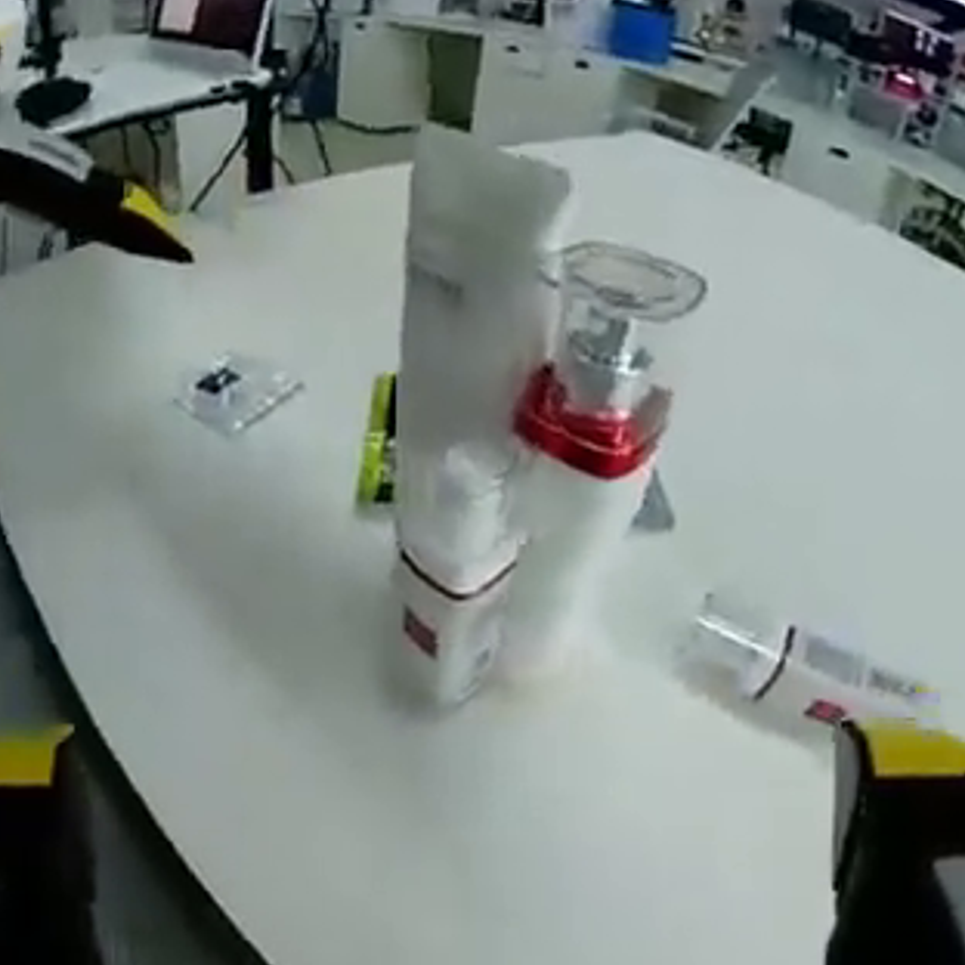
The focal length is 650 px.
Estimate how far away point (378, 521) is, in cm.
30.6
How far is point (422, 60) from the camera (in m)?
3.31
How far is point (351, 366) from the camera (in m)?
0.40
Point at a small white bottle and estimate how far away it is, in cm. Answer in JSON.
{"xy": [453, 505], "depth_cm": 16.6}
